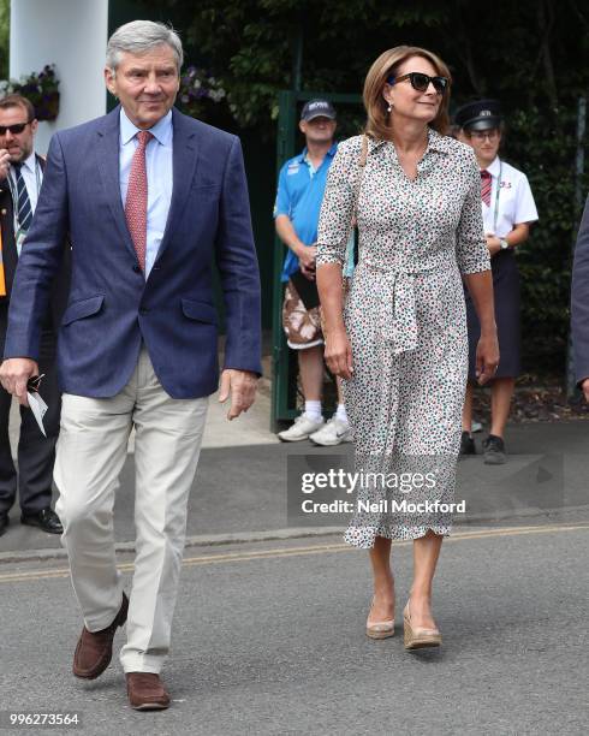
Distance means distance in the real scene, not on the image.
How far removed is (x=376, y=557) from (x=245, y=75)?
6.48 m

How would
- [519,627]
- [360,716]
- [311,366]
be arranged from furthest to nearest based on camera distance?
[311,366]
[519,627]
[360,716]

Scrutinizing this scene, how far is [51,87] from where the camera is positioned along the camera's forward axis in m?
14.3

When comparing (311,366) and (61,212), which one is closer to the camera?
(61,212)

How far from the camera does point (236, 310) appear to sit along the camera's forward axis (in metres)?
5.34

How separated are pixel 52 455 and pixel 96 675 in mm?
2603

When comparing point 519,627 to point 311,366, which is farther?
point 311,366

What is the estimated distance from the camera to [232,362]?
528 centimetres

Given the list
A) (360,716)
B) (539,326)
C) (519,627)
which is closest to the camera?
(360,716)

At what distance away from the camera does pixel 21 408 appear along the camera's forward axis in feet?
25.4

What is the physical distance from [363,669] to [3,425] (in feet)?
9.25

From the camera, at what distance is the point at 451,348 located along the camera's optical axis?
590 centimetres

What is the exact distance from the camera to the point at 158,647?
5.11 metres

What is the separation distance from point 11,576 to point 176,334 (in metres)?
2.29

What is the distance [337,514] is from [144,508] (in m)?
3.28

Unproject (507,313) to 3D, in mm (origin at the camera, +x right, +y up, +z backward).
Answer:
(1283, 329, -9586)

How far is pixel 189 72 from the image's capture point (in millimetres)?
12695

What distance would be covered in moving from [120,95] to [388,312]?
133cm

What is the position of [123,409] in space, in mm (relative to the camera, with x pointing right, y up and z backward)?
(-560, -135, -5207)

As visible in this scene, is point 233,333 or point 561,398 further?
point 561,398

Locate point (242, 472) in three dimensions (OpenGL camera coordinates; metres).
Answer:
(-0.30, -0.60, -9.14)

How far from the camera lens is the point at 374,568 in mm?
6074

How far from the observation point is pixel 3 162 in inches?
294
